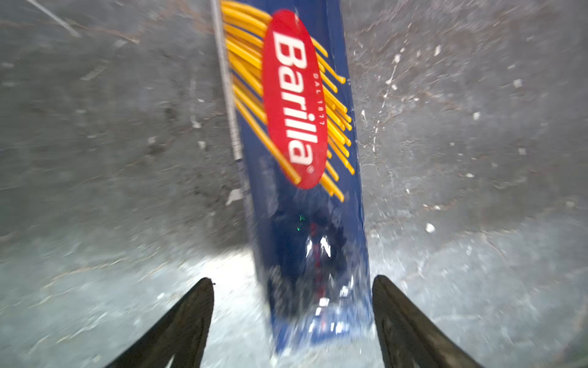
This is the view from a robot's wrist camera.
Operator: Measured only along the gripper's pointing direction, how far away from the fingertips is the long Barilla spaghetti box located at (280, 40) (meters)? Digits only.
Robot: 0.059
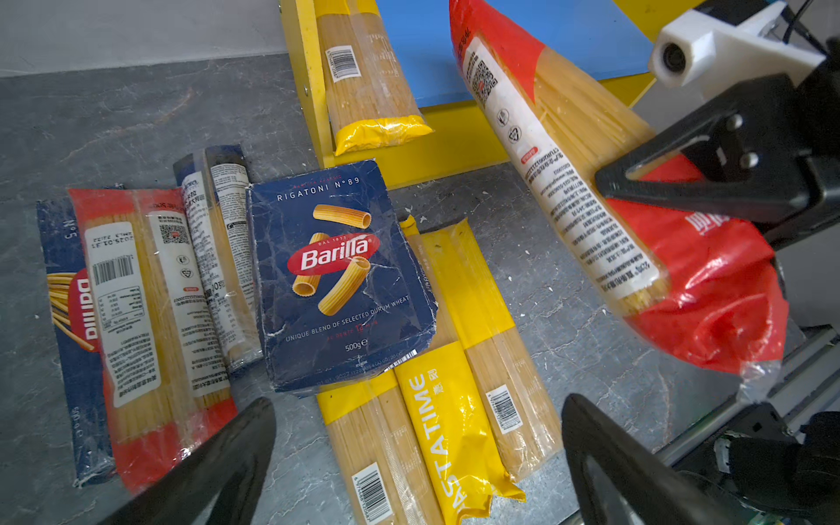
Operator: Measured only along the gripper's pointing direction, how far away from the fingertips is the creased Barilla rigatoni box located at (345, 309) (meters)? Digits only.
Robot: 0.152
